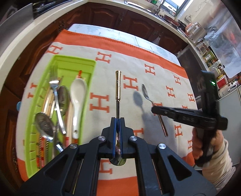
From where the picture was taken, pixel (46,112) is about 155 mm away.
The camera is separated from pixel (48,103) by 164 mm.
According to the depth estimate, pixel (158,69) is 342 mm from the camera.
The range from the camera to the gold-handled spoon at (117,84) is 135 mm.
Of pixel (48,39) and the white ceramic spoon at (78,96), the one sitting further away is pixel (48,39).
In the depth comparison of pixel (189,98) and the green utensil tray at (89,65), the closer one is the green utensil tray at (89,65).
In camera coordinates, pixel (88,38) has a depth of 295 mm.
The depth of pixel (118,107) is 129 mm.
